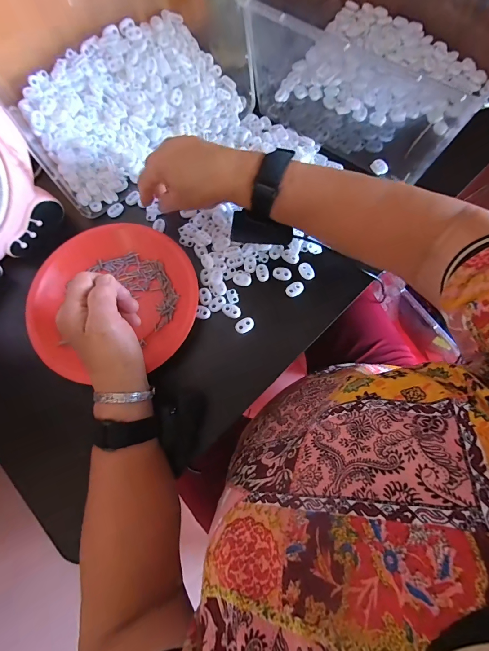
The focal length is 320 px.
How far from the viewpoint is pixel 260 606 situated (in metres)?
0.188

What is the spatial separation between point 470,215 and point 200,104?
1.219ft

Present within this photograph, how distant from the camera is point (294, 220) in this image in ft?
1.078

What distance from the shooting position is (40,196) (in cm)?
39.6

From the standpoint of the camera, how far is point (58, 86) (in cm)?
41.0

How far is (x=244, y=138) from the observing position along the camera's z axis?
44.8 centimetres

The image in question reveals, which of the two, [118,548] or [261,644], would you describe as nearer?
[261,644]

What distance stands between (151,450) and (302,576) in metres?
0.172

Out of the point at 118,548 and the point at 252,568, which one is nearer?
the point at 252,568

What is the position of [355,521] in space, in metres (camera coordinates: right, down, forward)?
(0.068, 0.119, 0.194)

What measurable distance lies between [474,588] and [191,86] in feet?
1.870

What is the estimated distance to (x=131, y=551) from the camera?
0.281 meters

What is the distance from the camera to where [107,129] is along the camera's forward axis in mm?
427

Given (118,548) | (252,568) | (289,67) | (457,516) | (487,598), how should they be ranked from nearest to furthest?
(487,598)
(457,516)
(252,568)
(118,548)
(289,67)

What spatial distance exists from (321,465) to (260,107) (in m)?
0.483

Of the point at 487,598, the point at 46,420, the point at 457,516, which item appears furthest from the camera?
the point at 46,420

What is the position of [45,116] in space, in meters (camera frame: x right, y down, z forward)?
(-0.252, -0.265, 0.403)

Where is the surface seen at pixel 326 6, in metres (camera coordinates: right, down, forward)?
(0.132, -0.514, 0.513)

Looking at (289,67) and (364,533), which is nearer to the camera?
(364,533)

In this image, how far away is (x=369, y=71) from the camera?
0.475m

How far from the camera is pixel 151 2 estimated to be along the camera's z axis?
466mm

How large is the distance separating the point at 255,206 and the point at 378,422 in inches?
9.16

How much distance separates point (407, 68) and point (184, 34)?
325 millimetres
